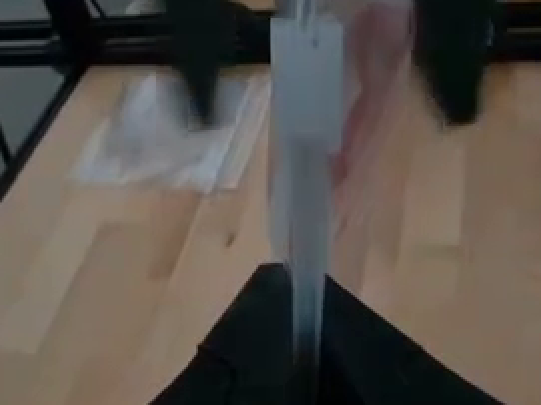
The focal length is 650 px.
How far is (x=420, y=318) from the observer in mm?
456

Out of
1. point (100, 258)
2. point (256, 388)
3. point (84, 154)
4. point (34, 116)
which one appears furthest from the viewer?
point (34, 116)

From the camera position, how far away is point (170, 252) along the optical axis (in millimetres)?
532

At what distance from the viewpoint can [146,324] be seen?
1.598 feet

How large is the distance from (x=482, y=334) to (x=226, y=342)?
1.307 feet

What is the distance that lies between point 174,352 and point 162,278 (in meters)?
0.069

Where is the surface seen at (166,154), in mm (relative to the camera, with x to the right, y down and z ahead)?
(-100, -46, 614)

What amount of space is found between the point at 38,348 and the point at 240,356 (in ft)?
1.508

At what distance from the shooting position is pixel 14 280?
539mm

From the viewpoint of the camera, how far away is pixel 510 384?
0.415 meters

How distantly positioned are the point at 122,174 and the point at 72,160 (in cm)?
6.6

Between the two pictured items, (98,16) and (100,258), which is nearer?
(100,258)

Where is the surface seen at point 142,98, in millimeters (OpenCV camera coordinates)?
(-137, -111, 681)

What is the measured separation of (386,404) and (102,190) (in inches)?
22.04

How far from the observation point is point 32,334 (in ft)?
1.629

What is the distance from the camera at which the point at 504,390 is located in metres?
0.414

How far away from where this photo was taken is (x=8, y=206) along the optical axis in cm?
60.2

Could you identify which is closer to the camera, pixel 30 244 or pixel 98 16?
pixel 30 244

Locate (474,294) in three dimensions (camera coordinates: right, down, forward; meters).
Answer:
(0.140, 0.063, 0.461)

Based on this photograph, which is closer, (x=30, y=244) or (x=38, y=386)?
(x=38, y=386)

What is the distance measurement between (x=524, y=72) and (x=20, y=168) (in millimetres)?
493

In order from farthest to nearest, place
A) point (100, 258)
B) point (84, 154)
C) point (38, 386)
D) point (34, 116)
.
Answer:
point (34, 116) > point (84, 154) > point (100, 258) > point (38, 386)

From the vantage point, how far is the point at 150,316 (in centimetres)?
49.1
